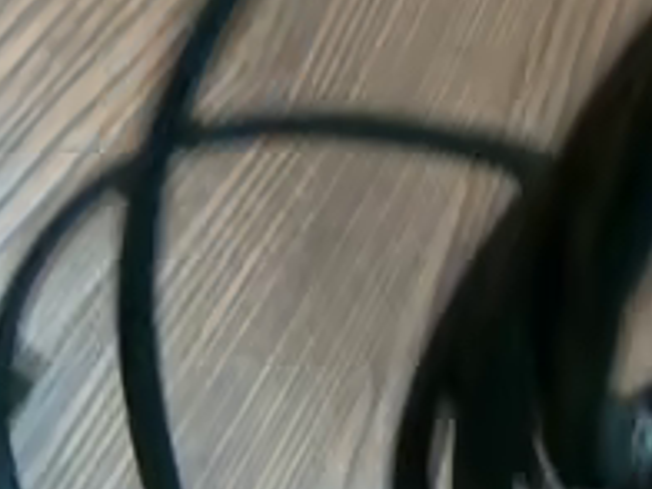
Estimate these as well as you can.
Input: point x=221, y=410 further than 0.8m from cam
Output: No
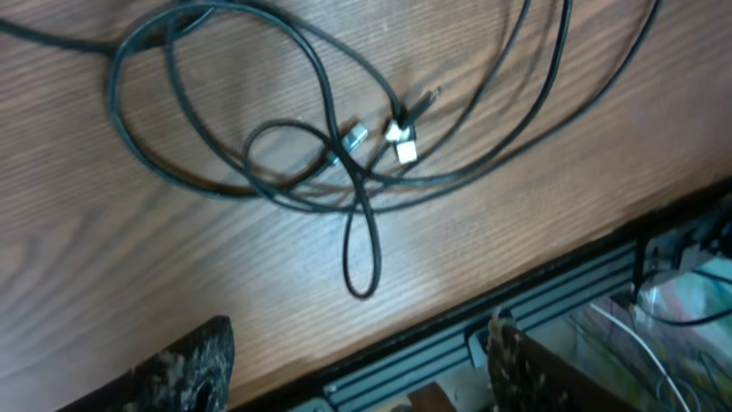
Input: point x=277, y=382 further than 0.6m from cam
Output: No
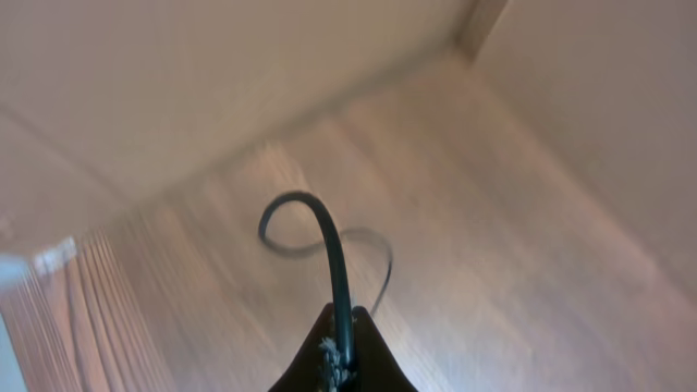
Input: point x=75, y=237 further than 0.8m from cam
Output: No
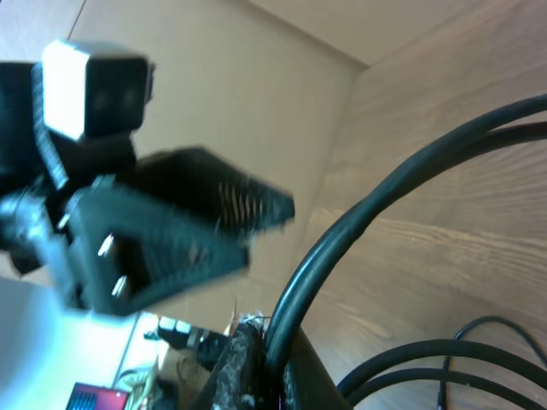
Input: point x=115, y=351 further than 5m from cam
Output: No
